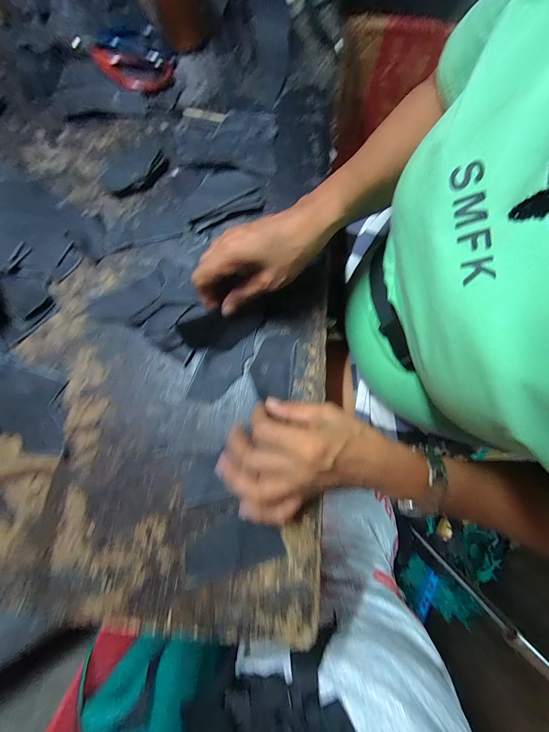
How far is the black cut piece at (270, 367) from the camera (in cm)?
27.2
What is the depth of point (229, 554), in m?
0.233
